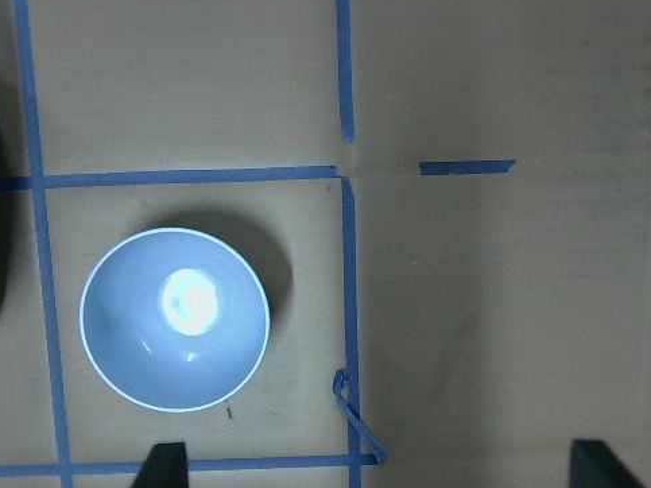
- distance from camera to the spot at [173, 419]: 20.5 inches
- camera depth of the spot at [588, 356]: 19.9 inches
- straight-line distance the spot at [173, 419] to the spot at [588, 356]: 13.5 inches
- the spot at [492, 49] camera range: 18.2 inches
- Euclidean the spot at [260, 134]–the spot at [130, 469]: 11.8 inches
